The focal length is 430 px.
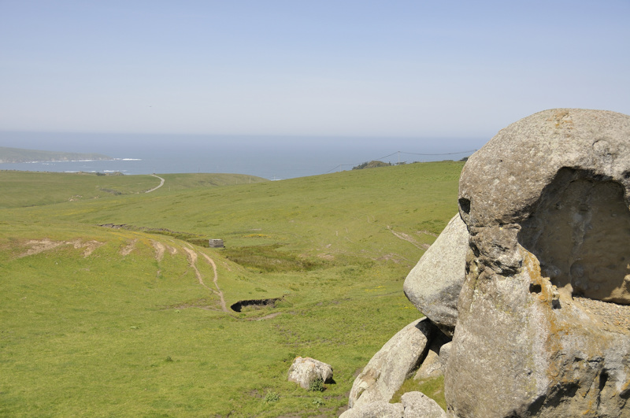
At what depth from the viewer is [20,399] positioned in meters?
24.7

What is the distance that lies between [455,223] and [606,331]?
30.0 feet

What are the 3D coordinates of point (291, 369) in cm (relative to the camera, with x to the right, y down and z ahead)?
(-161, 1114, 2970)

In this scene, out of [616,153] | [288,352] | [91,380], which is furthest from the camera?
[288,352]

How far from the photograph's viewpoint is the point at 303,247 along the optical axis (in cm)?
7894

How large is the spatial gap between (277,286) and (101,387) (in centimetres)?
2900

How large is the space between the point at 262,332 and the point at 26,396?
18.6 m

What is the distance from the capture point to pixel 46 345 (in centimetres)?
3288

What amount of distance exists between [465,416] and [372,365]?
10.2 m

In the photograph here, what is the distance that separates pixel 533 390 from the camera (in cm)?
1389

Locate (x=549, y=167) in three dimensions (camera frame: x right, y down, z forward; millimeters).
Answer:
(7458, -1329, 13641)

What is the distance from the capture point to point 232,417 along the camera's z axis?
968 inches

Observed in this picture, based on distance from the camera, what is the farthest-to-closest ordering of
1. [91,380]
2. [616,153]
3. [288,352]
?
1. [288,352]
2. [91,380]
3. [616,153]

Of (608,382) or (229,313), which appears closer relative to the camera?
(608,382)

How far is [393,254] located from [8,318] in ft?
170

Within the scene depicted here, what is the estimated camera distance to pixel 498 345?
14.3 metres

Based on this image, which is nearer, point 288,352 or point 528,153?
point 528,153

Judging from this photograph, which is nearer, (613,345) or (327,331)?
(613,345)

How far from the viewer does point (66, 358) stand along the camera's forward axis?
101 feet

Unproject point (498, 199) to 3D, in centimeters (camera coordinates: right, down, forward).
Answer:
(611, -32, 1430)

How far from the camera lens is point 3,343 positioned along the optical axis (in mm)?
32250

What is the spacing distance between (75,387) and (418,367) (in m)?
21.1

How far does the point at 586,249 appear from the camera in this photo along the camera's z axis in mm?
15195
